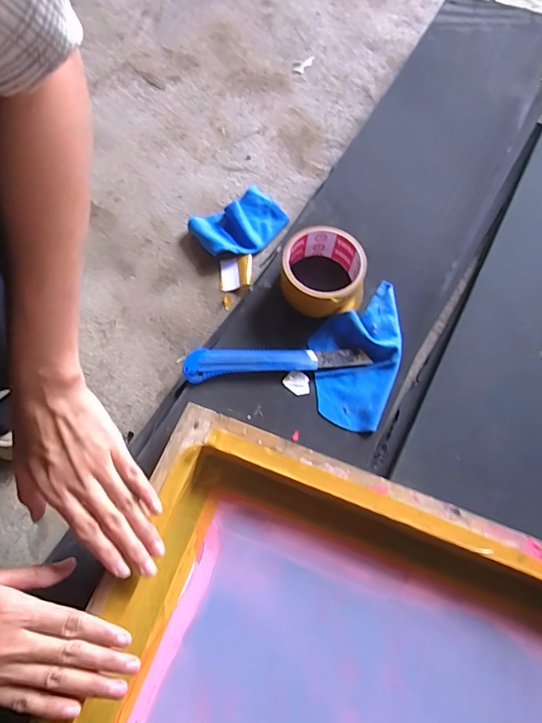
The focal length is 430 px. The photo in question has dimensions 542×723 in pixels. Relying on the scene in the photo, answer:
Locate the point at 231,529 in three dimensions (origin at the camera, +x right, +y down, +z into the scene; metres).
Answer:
(-0.035, 0.149, 0.382)

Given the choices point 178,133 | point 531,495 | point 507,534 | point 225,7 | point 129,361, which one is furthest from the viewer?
point 225,7

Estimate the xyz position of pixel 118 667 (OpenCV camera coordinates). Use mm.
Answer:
(-109, 217, 305)

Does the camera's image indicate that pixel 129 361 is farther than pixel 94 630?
Yes

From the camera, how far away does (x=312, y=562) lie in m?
0.37

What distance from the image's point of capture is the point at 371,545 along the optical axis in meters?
0.38

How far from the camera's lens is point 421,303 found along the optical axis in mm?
493

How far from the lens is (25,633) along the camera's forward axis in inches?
11.64

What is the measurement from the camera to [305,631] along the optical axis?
0.35 meters

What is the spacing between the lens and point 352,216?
525 mm

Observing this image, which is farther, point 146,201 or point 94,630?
point 146,201

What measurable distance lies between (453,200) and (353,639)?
0.49m

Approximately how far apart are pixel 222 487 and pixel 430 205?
0.41 meters

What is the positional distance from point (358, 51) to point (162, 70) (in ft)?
1.05

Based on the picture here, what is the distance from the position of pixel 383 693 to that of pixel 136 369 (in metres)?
0.37

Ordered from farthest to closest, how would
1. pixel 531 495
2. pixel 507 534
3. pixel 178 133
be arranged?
1. pixel 178 133
2. pixel 531 495
3. pixel 507 534

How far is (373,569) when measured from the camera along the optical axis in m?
0.37

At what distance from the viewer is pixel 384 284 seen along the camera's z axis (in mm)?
487

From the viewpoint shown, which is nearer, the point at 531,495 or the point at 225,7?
the point at 531,495

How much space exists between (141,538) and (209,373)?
0.17m

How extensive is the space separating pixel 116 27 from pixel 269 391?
2.123 feet

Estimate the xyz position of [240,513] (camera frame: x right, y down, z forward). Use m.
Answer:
(-0.028, 0.137, 0.387)

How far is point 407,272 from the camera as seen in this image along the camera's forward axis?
0.49 meters
